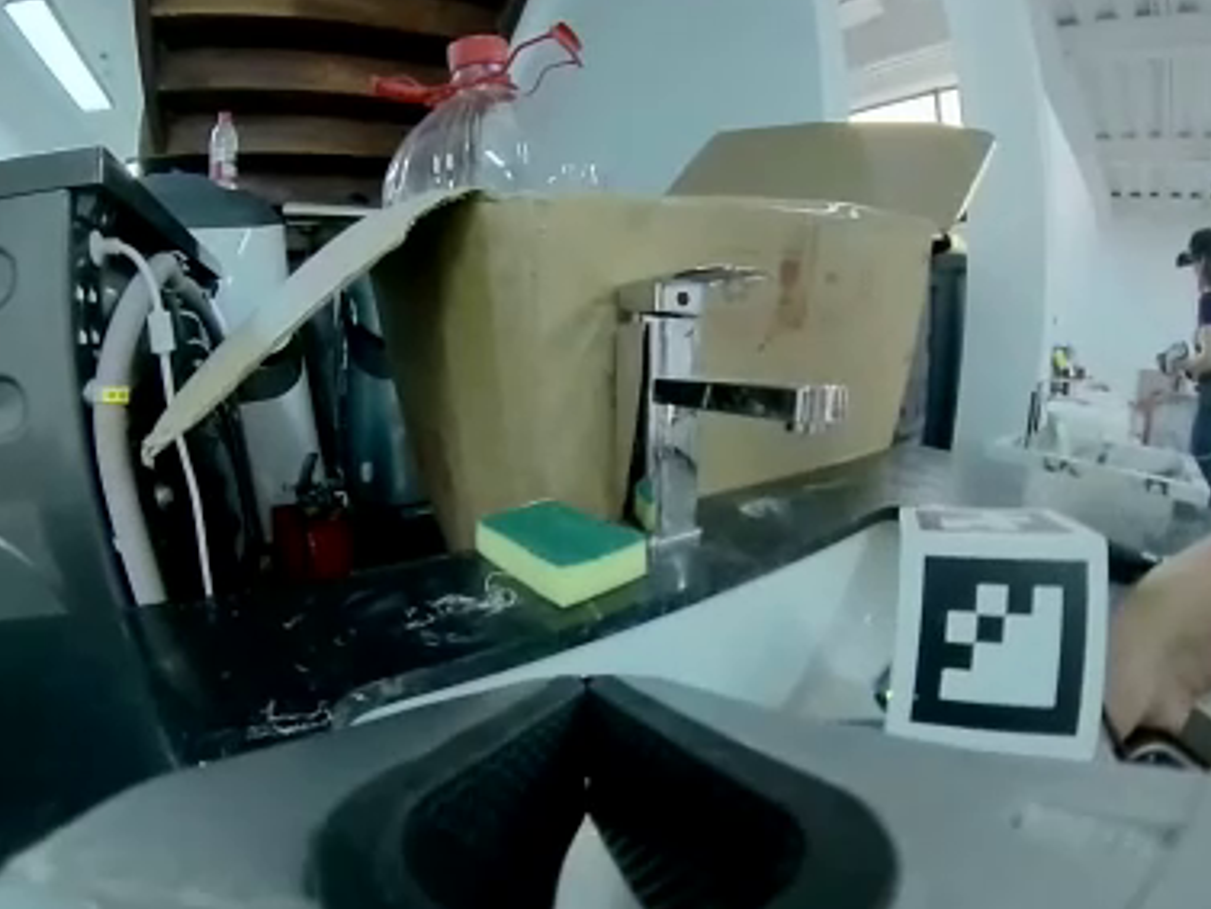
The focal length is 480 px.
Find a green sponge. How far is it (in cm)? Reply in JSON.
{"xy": [560, 547], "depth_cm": 25.8}
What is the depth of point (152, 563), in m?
0.31
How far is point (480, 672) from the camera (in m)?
0.20
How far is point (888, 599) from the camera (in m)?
0.35
